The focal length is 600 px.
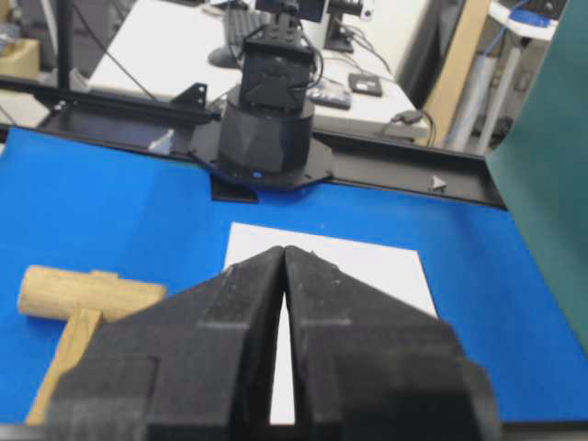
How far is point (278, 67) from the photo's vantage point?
61.4 centimetres

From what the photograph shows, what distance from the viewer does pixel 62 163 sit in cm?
67.4

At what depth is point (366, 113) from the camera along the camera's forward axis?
3.424 ft

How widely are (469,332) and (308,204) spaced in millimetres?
238

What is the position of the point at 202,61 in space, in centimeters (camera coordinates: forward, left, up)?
(115.6, 17.0, 32.6)

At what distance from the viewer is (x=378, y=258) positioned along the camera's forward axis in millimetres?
629

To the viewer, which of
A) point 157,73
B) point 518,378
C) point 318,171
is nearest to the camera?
point 518,378

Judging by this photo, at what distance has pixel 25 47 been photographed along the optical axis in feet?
7.688

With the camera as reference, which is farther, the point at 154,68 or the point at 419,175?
the point at 154,68

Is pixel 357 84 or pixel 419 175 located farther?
pixel 357 84

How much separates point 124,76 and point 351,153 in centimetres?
43.4

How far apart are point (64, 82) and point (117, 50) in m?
0.324

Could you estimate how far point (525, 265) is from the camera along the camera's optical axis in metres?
0.666

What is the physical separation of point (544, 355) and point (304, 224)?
0.273m

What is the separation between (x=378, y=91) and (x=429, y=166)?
32.8cm

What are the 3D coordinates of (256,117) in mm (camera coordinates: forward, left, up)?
(649, 36, 122)

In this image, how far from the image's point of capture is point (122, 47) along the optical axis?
3.810 ft

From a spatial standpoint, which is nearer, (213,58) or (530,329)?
(530,329)

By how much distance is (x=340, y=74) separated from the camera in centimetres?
121.9

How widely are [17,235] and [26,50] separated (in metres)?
2.061

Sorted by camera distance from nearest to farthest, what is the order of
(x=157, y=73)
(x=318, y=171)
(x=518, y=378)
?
1. (x=518, y=378)
2. (x=318, y=171)
3. (x=157, y=73)

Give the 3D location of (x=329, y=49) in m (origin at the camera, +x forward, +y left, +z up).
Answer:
(1.362, -0.089, 0.411)

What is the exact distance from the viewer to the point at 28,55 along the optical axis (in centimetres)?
234.2
